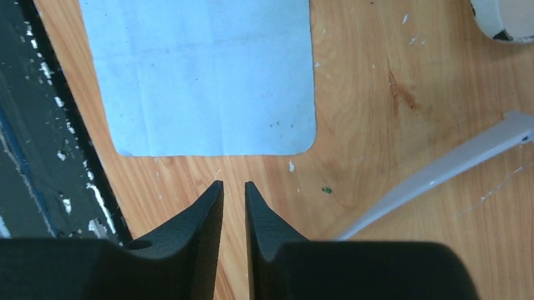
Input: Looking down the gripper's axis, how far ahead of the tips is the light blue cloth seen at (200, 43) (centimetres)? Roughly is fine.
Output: 8 cm
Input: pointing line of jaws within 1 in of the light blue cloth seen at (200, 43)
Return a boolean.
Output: false
